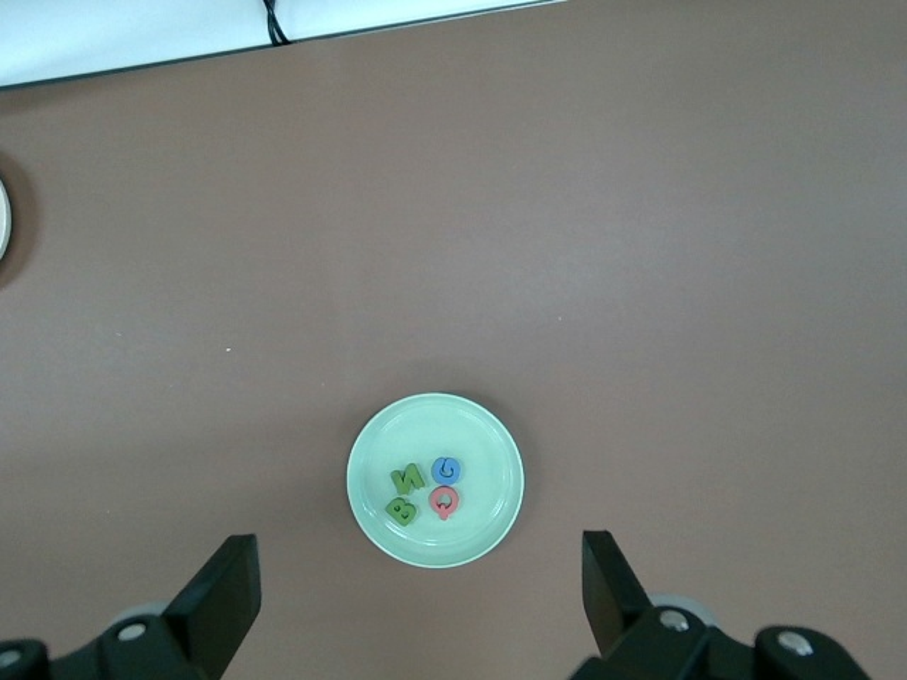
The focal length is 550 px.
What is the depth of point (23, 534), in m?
0.659
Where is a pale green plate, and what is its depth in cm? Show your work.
Pixel: (423, 428)
Endpoints: (347, 480), (523, 480)
Apparent size = 523 - 347 = 176 px
Actual size ~ 19.7 cm
Depth = focal length * actual size / apparent size = 550 * 19.7 / 176 = 61.6 cm
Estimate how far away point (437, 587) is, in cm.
64.1
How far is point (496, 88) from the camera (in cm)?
62.0
